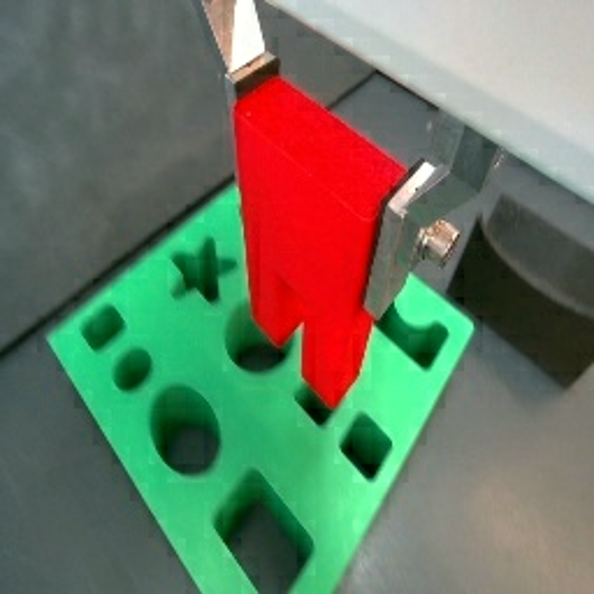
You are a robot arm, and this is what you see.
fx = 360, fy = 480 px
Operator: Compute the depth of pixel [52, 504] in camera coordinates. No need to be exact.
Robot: 25 cm
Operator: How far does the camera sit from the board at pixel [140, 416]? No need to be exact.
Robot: 23 cm
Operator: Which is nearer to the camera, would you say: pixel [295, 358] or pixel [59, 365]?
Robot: pixel [295, 358]
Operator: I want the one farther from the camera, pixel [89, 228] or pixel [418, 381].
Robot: pixel [89, 228]
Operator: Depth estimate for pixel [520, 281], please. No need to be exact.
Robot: 30 cm
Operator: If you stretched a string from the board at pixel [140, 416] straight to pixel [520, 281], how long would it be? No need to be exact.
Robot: 30 cm
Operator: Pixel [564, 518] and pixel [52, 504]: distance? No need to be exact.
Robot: 37 cm
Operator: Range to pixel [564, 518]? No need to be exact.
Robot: 26 cm
